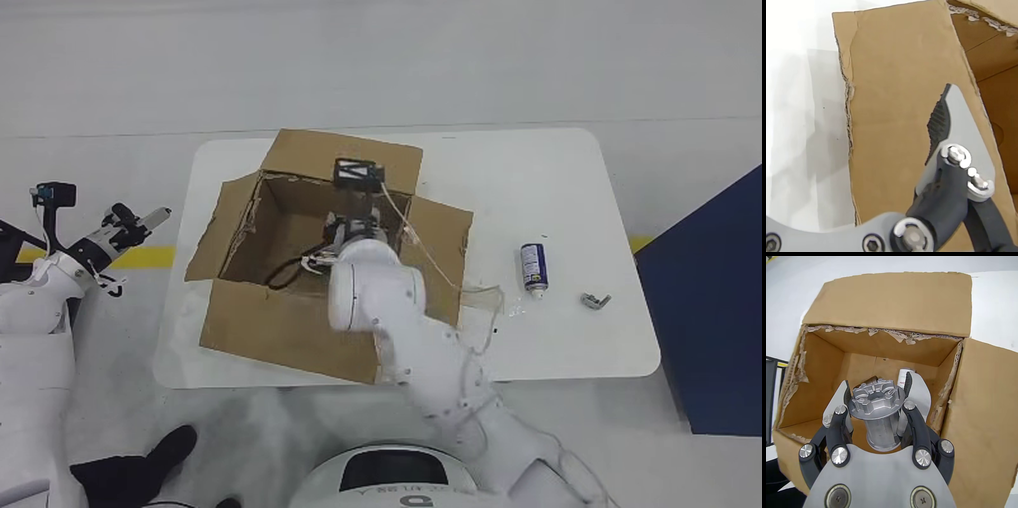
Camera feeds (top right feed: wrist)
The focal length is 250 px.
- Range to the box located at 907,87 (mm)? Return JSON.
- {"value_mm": 235}
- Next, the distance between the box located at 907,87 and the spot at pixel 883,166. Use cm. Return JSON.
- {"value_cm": 7.3}
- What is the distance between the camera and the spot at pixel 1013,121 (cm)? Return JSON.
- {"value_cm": 51.3}
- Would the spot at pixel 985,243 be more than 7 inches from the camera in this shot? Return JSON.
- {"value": false}
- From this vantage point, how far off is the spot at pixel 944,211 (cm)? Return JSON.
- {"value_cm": 8.1}
